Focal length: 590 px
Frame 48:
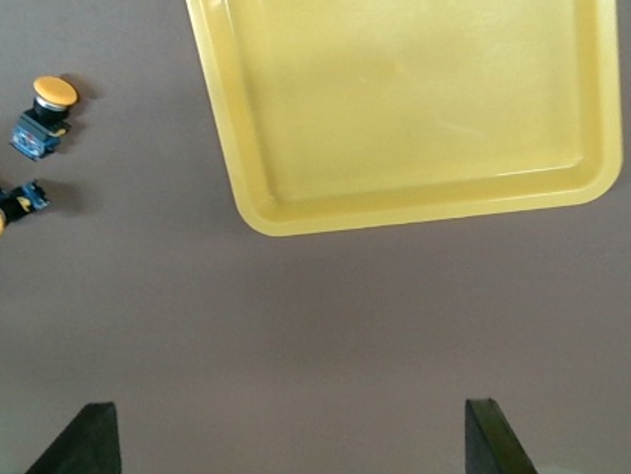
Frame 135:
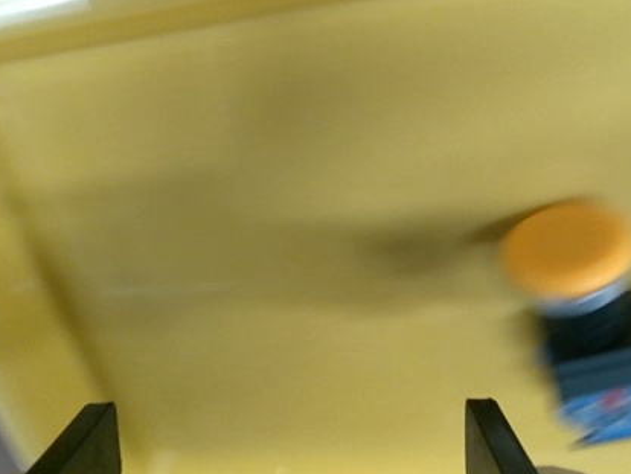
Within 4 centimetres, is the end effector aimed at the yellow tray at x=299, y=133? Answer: No
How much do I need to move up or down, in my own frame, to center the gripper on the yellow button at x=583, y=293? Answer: 3.0 centimetres up
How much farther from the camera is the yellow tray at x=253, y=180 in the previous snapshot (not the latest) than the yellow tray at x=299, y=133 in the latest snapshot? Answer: 35.5 centimetres
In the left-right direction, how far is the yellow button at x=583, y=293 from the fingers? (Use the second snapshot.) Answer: 8.5 centimetres right
